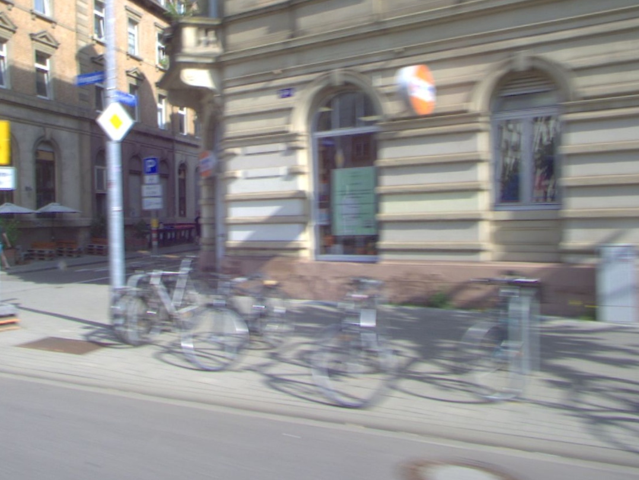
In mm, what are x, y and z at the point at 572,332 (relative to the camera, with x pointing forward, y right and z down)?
(7843, 3131, 1119)

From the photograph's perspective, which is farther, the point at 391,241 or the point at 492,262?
the point at 391,241

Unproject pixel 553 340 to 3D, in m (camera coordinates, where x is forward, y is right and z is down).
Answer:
(7.46, 2.76, 1.16)

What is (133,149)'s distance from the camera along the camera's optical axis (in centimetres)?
3003

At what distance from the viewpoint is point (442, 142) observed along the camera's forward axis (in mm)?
9620

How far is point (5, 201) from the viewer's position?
22394 millimetres

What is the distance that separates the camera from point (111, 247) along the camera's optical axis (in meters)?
25.7

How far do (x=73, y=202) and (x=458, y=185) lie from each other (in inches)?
819

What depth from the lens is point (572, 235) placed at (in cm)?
894

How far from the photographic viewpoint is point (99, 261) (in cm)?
2323

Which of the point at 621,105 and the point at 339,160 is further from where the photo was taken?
the point at 339,160

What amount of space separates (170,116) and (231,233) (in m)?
24.4

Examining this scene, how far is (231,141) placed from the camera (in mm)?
11281

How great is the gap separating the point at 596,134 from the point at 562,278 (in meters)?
2.00

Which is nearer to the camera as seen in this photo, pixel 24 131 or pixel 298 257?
pixel 298 257

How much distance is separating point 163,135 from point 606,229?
27.7 meters

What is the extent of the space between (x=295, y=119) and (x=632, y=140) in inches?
204

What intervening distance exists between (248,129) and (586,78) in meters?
5.64

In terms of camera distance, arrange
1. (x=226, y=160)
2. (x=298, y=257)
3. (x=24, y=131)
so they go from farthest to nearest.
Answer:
1. (x=24, y=131)
2. (x=226, y=160)
3. (x=298, y=257)

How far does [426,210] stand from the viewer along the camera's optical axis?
980 cm

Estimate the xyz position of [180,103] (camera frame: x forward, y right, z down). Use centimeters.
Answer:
(1308, -321, -303)

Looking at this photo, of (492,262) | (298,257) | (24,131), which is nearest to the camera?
(492,262)

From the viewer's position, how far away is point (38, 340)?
24.2 feet
